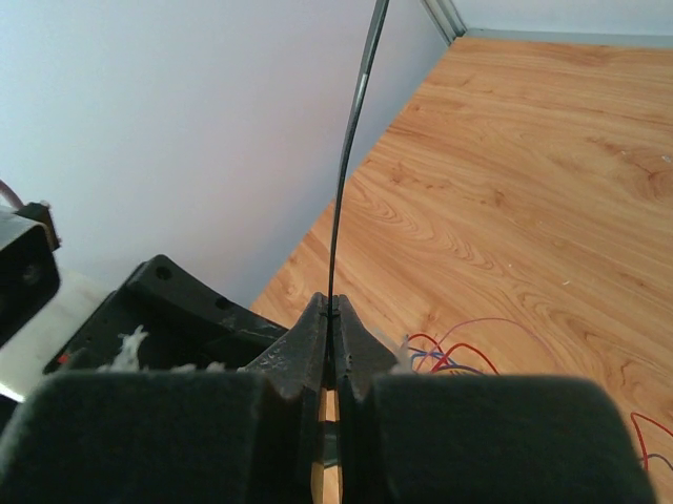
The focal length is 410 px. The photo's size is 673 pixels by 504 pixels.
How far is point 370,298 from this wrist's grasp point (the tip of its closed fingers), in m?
0.447

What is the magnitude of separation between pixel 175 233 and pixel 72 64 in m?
0.280

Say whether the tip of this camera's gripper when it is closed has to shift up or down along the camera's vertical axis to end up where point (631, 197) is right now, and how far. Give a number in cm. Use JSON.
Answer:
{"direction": "up", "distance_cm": 7.3}

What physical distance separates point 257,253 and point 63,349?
61.6cm

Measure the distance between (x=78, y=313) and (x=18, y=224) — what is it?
0.154 ft

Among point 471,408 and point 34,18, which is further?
point 34,18

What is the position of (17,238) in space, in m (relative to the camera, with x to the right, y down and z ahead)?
(-0.117, -0.004, 0.149)

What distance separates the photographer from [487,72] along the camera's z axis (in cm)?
64.0

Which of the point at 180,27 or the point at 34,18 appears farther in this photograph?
the point at 180,27

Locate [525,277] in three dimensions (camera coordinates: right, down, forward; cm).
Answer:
(21.5, 3.2, 45.6)

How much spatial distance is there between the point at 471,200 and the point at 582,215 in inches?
5.52

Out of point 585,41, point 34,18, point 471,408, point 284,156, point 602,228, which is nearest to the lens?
point 471,408

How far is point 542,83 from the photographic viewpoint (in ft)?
1.843

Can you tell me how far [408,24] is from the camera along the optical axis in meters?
0.720

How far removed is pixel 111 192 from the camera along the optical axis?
61.9 cm

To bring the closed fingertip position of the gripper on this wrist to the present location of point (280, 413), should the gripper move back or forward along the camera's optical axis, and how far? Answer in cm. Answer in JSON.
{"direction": "back", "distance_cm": 11.0}

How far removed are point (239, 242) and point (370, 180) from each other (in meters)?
0.265

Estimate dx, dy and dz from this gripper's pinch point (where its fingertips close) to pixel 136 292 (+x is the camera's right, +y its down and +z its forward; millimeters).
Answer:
(-84, 0, 38)

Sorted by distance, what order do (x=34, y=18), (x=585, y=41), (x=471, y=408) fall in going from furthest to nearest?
1. (x=585, y=41)
2. (x=34, y=18)
3. (x=471, y=408)

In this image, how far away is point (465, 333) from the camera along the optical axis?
473 mm

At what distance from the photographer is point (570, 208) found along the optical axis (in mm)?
458

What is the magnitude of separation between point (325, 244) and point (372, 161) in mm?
172

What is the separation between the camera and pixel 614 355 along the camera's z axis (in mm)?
370

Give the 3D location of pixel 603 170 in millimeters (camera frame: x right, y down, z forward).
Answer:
(301, -88, 452)

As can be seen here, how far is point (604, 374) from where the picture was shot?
369 mm

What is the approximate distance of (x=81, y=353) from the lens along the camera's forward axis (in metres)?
0.157
